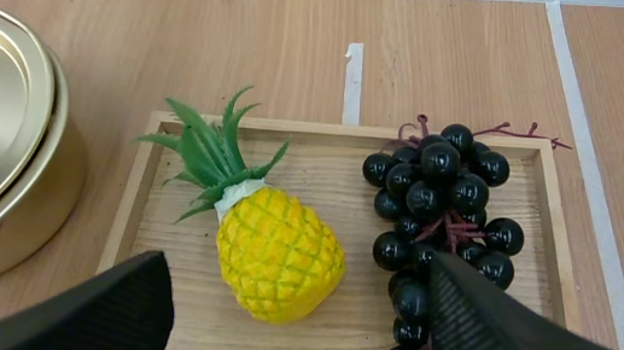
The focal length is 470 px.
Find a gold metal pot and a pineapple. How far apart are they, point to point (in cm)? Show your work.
Gold metal pot: at (40, 178), depth ≈ 23.6 cm
Pineapple: at (281, 258), depth ≈ 21.6 cm
Gap across the image ≈ 13.1 cm
Depth gap = 23.6 − 21.6 = 2.0 cm
Distance = √(gap across the image² + depth gap²) = √(13.1² + 2.0²) = 13.3 cm
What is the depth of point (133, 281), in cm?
9.9
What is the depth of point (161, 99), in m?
0.341
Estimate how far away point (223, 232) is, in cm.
23.5
